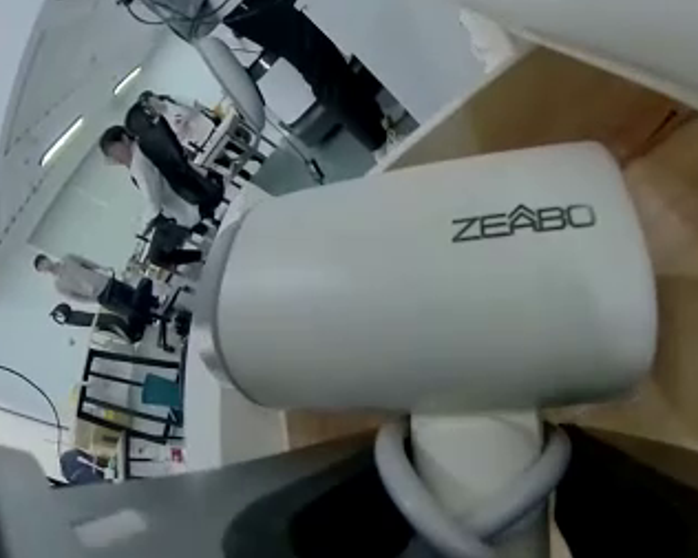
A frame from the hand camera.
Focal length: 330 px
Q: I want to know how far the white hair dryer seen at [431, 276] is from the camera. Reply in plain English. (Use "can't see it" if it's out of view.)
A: The picture puts the white hair dryer seen at [431, 276] at a depth of 7.1 cm.
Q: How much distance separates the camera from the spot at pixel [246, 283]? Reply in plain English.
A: Seen from the camera, the spot at pixel [246, 283] lies at a depth of 9.6 cm.
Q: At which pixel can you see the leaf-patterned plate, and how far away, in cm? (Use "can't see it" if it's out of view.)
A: can't see it
